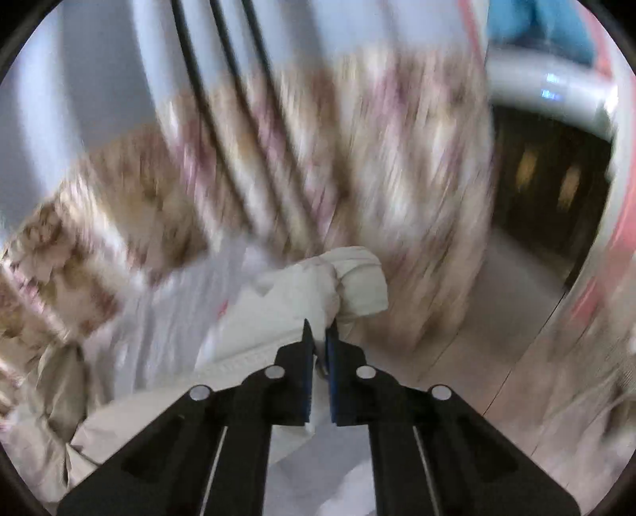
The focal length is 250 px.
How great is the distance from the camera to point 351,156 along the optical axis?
492 mm

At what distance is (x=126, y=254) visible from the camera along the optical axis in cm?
31.2

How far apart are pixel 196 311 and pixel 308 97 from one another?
1.290 feet

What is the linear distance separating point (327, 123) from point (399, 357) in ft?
2.518

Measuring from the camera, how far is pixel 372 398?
69 millimetres

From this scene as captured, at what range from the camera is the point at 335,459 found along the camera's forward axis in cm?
13.7

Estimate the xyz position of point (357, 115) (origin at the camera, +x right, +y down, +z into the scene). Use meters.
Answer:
(0.078, -0.290, 0.423)

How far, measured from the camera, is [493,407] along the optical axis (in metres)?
0.547

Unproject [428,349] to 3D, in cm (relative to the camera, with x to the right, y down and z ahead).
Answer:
(40.1, 32.4, 78.7)

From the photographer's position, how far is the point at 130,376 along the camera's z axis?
21.4 centimetres

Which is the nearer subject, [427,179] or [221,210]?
[221,210]

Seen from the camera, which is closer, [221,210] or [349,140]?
[221,210]

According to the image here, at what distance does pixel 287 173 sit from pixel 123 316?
0.387 metres

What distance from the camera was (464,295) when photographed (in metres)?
0.728

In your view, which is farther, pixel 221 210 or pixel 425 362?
pixel 425 362

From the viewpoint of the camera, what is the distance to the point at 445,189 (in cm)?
49.3

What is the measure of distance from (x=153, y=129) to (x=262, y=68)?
8.58 inches
